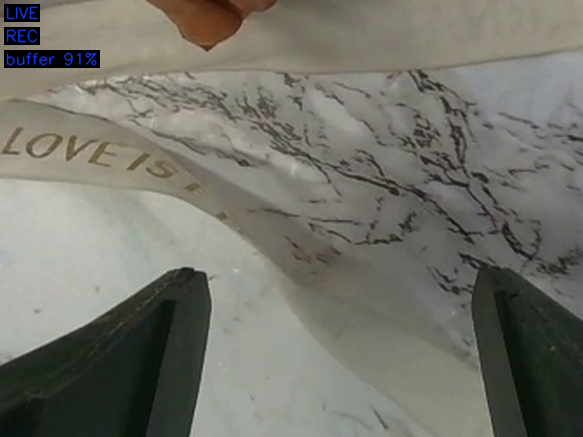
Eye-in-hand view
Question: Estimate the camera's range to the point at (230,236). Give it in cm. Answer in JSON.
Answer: {"value_cm": 19.5}

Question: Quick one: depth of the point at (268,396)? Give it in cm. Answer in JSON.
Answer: {"value_cm": 20.9}

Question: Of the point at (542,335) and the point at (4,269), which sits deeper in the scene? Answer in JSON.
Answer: {"value": "point at (4,269)"}

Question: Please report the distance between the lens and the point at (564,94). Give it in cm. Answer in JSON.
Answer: {"value_cm": 15.7}

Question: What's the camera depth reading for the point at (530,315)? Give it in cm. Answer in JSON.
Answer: {"value_cm": 10.6}

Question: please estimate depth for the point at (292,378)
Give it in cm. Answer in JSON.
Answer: {"value_cm": 20.5}

